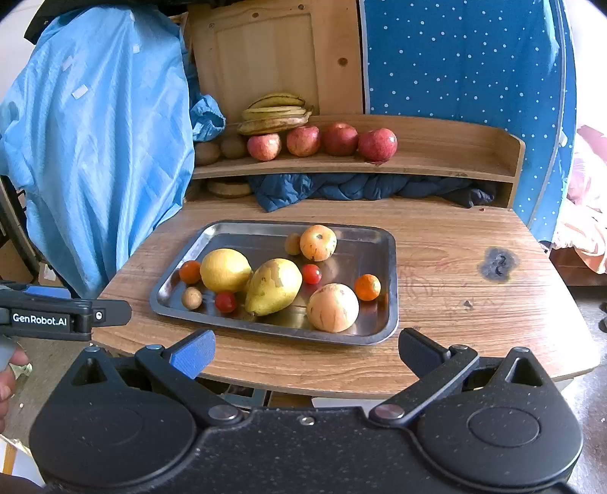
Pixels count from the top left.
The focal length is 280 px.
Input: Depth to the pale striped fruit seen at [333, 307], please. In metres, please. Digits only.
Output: 0.268
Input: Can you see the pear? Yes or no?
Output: Yes
